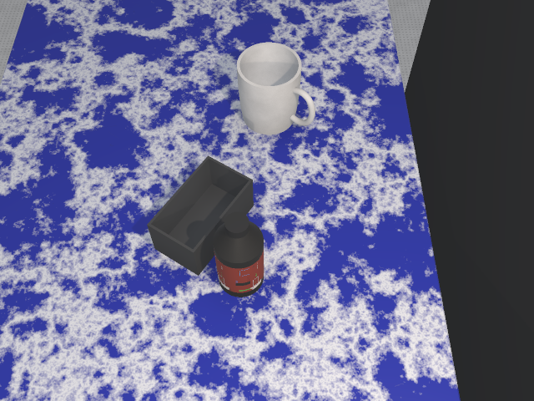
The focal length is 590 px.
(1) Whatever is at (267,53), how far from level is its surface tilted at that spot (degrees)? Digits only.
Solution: 90
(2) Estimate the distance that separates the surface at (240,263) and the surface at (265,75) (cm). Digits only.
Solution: 38.1
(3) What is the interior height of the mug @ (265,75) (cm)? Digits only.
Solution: 10.9
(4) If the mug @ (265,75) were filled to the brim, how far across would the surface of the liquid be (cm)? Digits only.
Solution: 9.0
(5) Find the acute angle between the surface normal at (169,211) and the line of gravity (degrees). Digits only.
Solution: 90
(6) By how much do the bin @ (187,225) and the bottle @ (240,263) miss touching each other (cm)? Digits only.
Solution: 1.8
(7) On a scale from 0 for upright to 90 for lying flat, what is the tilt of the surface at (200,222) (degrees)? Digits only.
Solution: 90
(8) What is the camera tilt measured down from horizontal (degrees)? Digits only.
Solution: 57
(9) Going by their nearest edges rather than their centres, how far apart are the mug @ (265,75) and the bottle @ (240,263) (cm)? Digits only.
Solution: 22.1
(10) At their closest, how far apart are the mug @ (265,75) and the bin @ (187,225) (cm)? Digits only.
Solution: 11.7
